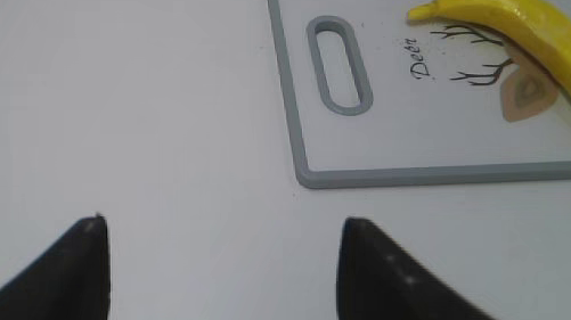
range to the yellow plastic banana from gripper tips:
16.4 in
range to the cutting board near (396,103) from gripper tips:
13.3 in
